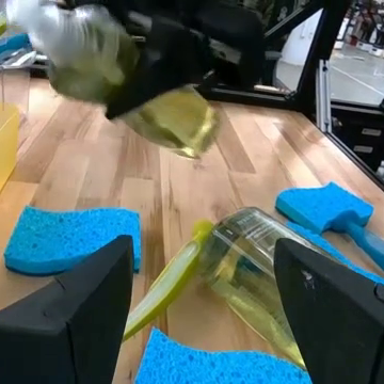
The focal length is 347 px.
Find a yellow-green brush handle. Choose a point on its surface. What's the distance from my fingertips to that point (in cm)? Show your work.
Where the fingertips would meet: pixel (211, 256), depth ≈ 11.0 cm
Yellow-green brush handle: pixel (168, 280), depth ≈ 28.3 cm
Forward = object depth − fingertip depth = 28.3 − 11.0 = 17.3 cm
Right of the fingertips ≈ -1.9 cm
Down from the fingertips ≈ 5.0 cm
Straight-line distance = √(forward² + right² + down²) = √(17.3² + (-1.9)² + 5.0²) = 18.1 cm
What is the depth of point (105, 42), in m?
0.226
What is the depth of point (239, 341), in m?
0.266
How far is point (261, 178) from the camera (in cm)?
49.3
